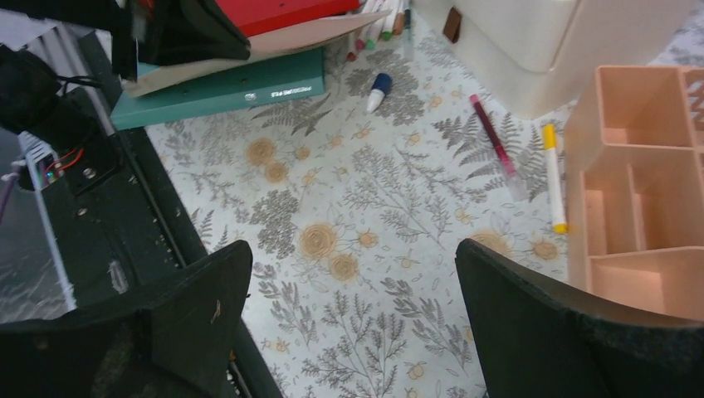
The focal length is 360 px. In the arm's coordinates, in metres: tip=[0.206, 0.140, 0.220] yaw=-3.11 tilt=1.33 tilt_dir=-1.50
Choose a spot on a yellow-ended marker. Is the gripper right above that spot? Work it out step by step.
Yellow-ended marker: pixel (549, 130)
Where the gripper would land: (397, 320)
Error right in the picture ~ 0.174 m
Error up in the picture ~ 0.188 m
Picture right, in the arm's axes = (cos(yaw), sin(yaw)) = (cos(-3.11), sin(-3.11)) = (-1.000, -0.032)
Picture up, in the arm's axes = (-sin(yaw), cos(yaw)) = (0.032, -1.000)
Move = error right * picture right + error up * picture up = 0.174 * (-1.000, -0.032) + 0.188 * (0.032, -1.000) = (-0.168, -0.194) m
Target = tip + move = (0.206, 0.140) + (-0.168, -0.194) = (0.038, -0.054) m
Length of the move = sqrt((-0.168)**2 + (-0.194)**2) = 0.257 m
Lined up (within 0.02 m)? 0.257 >= 0.02, so no
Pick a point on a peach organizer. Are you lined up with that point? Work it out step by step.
Peach organizer: pixel (634, 128)
Where the gripper would land: (397, 320)
Error right in the picture ~ 0.252 m
Error up in the picture ~ 0.175 m
Picture right, in the arm's axes = (cos(yaw), sin(yaw)) = (cos(-3.11), sin(-3.11)) = (-1.000, -0.032)
Picture up, in the arm's axes = (-sin(yaw), cos(yaw)) = (0.032, -1.000)
Move = error right * picture right + error up * picture up = 0.252 * (-1.000, -0.032) + 0.175 * (0.032, -1.000) = (-0.246, -0.183) m
Target = tip + move = (0.206, 0.140) + (-0.246, -0.183) = (-0.040, -0.043) m
Length of the move = sqrt((-0.246)**2 + (-0.183)**2) = 0.307 m
Lined up (within 0.02 m)? 0.307 >= 0.02, so no
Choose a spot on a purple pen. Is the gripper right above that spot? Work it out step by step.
Purple pen: pixel (519, 194)
Where the gripper would land: (397, 320)
Error right in the picture ~ 0.132 m
Error up in the picture ~ 0.120 m
Picture right, in the arm's axes = (cos(yaw), sin(yaw)) = (cos(-3.11), sin(-3.11)) = (-1.000, -0.032)
Picture up, in the arm's axes = (-sin(yaw), cos(yaw)) = (0.032, -1.000)
Move = error right * picture right + error up * picture up = 0.132 * (-1.000, -0.032) + 0.120 * (0.032, -1.000) = (-0.128, -0.124) m
Target = tip + move = (0.206, 0.140) + (-0.128, -0.124) = (0.078, 0.016) m
Length of the move = sqrt((-0.128)**2 + (-0.124)**2) = 0.178 m
Lined up (within 0.02 m)? 0.178 >= 0.02, so no
